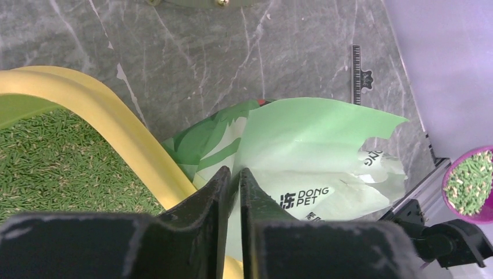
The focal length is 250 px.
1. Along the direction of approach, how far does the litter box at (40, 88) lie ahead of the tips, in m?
0.043 m.
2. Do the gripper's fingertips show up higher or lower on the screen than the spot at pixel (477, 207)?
Higher.
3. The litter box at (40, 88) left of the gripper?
Yep.
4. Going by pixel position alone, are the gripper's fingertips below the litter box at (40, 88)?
Yep.
